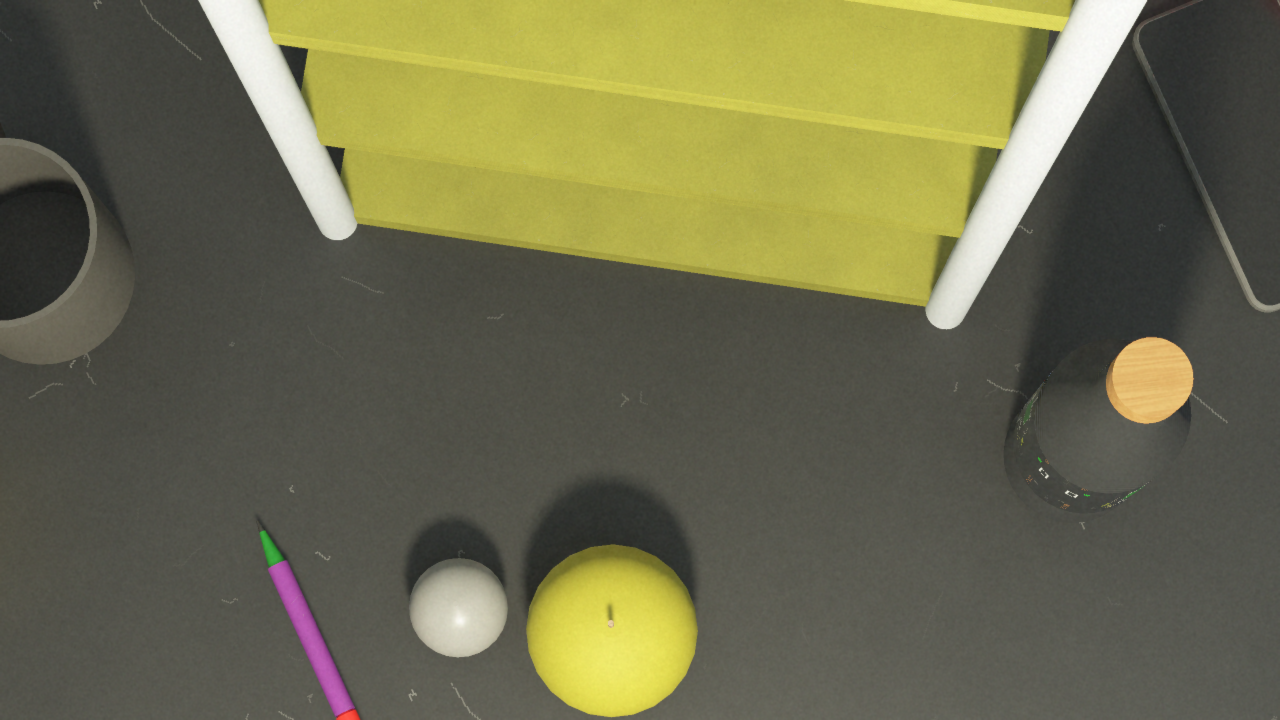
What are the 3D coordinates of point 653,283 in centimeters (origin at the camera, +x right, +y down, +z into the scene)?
(0.6, -3.4, 140.9)

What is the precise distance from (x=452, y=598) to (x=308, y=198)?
0.181 meters

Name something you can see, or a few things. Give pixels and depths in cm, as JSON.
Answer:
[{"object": "pen", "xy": [307, 631], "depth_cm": 137.5}]

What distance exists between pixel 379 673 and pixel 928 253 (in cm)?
30.5

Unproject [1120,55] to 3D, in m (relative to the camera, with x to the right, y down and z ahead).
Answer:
(0.218, -0.138, 1.424)

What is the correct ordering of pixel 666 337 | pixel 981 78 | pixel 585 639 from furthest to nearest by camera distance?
pixel 666 337 → pixel 585 639 → pixel 981 78

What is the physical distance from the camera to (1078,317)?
1.405 m

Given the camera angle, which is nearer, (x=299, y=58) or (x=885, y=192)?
(x=885, y=192)

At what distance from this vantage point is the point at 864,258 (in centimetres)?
139.4

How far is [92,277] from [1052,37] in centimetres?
44.4

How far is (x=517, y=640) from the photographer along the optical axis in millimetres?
1384

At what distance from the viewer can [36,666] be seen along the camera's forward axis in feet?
4.537

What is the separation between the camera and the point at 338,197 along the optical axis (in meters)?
1.342

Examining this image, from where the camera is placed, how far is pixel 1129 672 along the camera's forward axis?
1.381m

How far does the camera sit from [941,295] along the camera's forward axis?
134.4 centimetres

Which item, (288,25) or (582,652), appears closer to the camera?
(288,25)

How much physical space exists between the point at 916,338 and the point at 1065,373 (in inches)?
6.37

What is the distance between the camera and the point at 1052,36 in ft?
4.677
